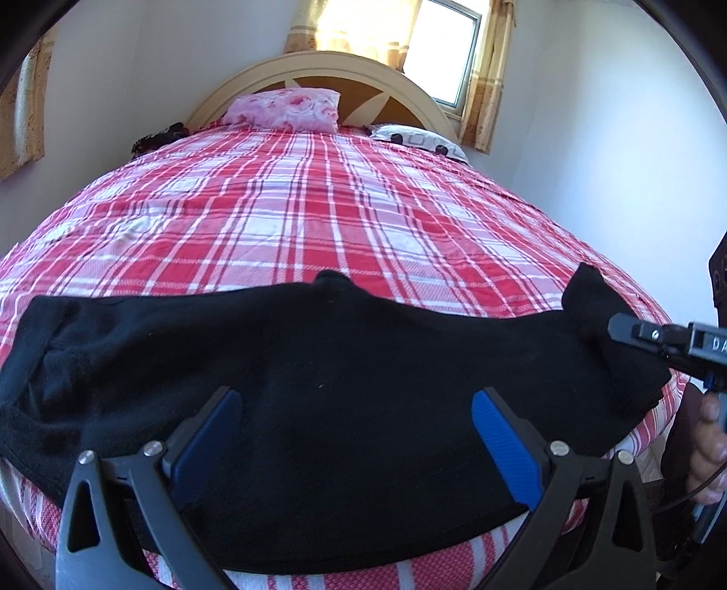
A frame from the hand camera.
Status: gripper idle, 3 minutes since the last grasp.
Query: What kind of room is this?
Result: A bedroom
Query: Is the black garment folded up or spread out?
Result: The black garment is mostly spread out, with its right end bunched up.
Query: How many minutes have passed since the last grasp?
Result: It has been 3 minutes since the last grasp.
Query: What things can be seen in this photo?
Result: A bed, pillows, black clothing, curtains, a window, gripper jaws and a hand
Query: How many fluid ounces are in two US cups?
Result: Two US cups hold 16 US fluid ounces.
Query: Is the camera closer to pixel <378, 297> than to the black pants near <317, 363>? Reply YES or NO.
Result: NO.
